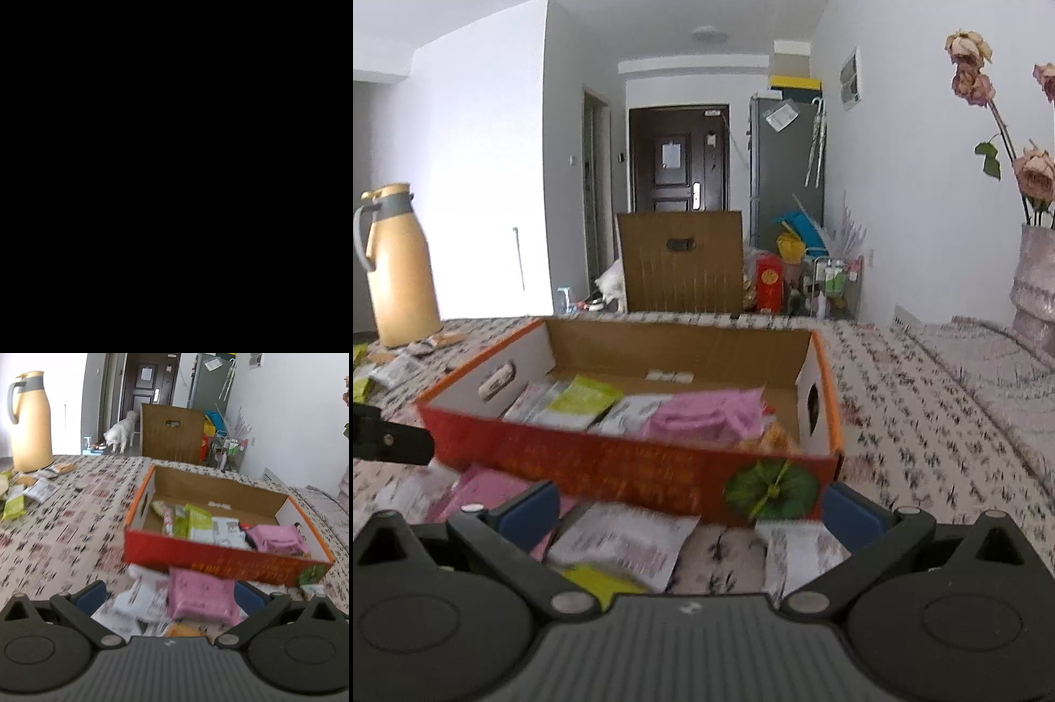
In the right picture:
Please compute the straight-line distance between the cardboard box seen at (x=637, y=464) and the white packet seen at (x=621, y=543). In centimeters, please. Approximately 5.0 centimeters
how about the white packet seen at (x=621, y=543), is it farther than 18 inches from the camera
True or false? False
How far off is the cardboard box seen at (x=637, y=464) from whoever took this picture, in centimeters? Approximately 24.0 centimeters
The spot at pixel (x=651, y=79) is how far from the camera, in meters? Approximately 3.965 meters
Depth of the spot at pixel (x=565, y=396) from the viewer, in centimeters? Approximately 36.9 centimeters
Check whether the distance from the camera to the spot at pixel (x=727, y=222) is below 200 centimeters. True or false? True
